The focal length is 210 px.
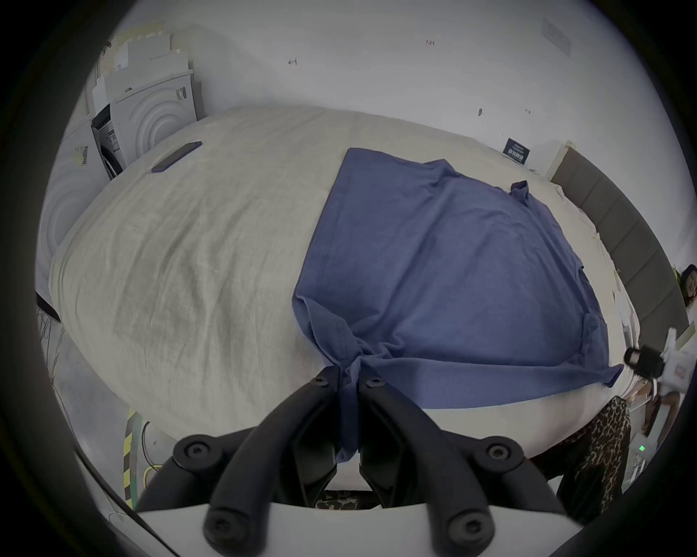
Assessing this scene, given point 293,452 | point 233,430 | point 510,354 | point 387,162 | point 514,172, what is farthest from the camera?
point 514,172

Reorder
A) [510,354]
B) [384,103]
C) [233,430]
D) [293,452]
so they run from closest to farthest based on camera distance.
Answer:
1. [293,452]
2. [233,430]
3. [510,354]
4. [384,103]

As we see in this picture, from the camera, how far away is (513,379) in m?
0.156

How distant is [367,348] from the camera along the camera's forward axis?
163mm

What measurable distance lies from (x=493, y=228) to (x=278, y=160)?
41.8 centimetres

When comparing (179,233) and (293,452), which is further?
(179,233)

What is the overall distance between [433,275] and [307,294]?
0.465 feet

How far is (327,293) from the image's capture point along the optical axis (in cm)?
19.7

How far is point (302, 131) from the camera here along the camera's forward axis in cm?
46.2

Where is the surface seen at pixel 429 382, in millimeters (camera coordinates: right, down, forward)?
(66, 85, 147)

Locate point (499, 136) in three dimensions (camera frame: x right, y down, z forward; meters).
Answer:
(0.838, -0.793, 0.756)

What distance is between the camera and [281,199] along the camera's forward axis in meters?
0.274

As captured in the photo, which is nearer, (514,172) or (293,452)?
(293,452)

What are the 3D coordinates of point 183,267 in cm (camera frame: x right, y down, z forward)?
(-19.7, -1.4, 19.3)

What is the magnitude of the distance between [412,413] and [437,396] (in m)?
0.107

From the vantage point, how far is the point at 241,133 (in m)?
0.459

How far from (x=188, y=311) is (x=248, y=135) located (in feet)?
1.747

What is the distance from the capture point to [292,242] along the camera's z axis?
23.1 cm

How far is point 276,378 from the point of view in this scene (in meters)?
0.150

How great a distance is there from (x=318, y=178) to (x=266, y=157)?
148 millimetres

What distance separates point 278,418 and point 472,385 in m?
0.173

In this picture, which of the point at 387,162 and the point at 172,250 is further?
the point at 387,162

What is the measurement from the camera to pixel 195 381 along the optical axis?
13.3 cm
